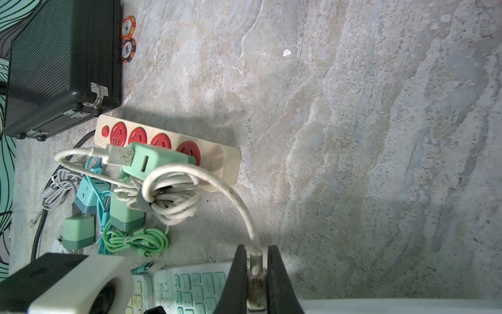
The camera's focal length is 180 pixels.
Operator: If you stood in front of the camera looking at it, would the black case located at column 65, row 52 be on your right?
Robot: Yes
Operator: Hit the black case located at column 65, row 52 from its left side, as seen in the image: would it move toward the picture's middle?
Robot: Yes
